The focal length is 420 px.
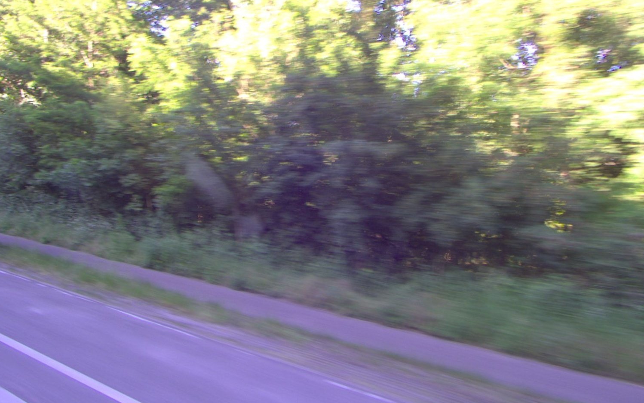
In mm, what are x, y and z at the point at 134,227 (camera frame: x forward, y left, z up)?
(13848, 6277, -831)

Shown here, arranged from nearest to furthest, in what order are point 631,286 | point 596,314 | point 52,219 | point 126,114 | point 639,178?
point 596,314 → point 631,286 → point 639,178 → point 126,114 → point 52,219

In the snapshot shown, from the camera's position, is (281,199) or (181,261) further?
(281,199)

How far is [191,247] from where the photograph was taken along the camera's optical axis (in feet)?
39.4

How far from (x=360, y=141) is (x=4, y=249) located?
34.4 feet

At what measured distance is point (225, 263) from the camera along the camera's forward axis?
10916 mm

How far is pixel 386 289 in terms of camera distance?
946 cm

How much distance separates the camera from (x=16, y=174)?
58.1 feet

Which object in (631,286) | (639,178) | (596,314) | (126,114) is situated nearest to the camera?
(596,314)

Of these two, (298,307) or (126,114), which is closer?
(298,307)

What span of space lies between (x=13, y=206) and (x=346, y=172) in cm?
1880

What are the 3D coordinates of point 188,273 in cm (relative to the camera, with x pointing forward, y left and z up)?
(1109, 358, -185)

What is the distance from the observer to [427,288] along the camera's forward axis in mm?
9249

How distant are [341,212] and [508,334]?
405 cm

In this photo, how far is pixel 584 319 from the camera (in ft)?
24.8

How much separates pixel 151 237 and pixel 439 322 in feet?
29.2

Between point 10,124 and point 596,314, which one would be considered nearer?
point 596,314

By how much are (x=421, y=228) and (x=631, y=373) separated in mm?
4385

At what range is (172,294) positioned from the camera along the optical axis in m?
8.35

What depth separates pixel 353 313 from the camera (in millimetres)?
8666

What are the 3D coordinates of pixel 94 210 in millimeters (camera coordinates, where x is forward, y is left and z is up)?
(16688, 9166, -347)

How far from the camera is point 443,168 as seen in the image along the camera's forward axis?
30.5 ft

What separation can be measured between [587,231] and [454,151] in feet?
10.2
